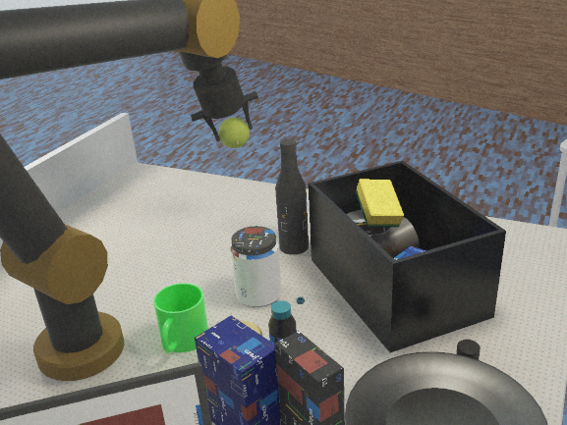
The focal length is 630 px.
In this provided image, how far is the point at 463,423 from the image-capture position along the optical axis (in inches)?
33.86

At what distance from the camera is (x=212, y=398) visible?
2.816 feet

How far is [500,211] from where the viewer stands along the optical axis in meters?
2.822

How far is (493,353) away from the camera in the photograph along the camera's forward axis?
0.982 meters

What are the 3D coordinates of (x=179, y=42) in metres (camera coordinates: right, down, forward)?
(-0.165, -0.270, 1.006)

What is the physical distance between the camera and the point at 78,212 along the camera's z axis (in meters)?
1.479

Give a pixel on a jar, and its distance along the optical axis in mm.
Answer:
[255,266], 1072 mm

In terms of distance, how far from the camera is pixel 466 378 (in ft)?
3.031

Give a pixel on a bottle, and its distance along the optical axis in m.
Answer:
(291,202), 1.207 m

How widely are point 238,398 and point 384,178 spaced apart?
0.573 m

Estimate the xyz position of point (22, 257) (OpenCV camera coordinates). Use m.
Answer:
(-0.371, 0.064, 0.890)

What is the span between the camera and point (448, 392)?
91.2cm

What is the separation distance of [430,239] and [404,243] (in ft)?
0.196

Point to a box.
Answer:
(241, 383)

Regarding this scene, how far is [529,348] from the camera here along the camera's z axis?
3.240ft
